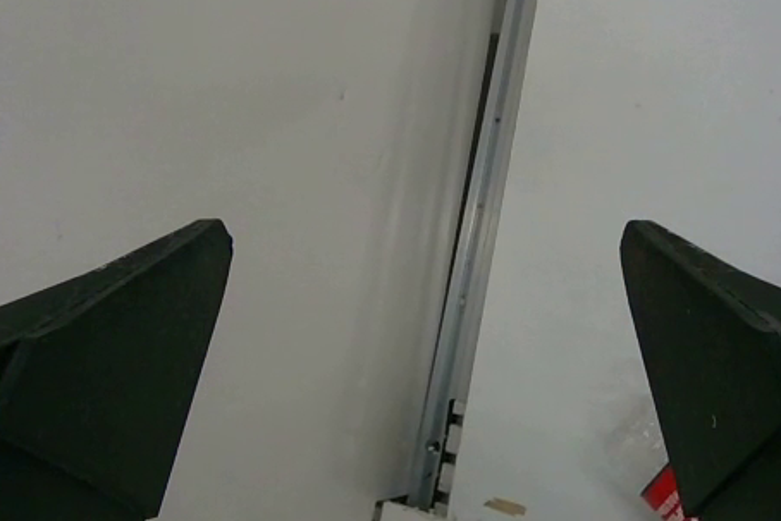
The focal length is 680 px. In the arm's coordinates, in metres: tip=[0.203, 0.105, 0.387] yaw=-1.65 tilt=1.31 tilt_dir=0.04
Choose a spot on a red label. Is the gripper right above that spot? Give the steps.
Red label: pixel (659, 496)
Going straight down, the gripper lands at: (680, 373)
Offset right in the image ≈ -0.013 m
Offset up in the image ≈ -0.074 m
Image right, in the arm's axes = (cos(yaw), sin(yaw)) = (cos(-1.65), sin(-1.65)) = (-0.079, -0.997)
Image up, in the arm's axes = (-sin(yaw), cos(yaw)) = (0.997, -0.079)
Move = offset right * image right + offset up * image up = -0.013 * (-0.079, -0.997) + (-0.074) * (0.997, -0.079) = (-0.073, 0.019) m
Goal = tip + move = (0.203, 0.105) + (-0.073, 0.019) = (0.130, 0.124) m
Length of the move = sqrt((-0.073)^2 + 0.019^2) = 0.075 m
Lined up (within 0.02 m)? 0.075 >= 0.02, so no
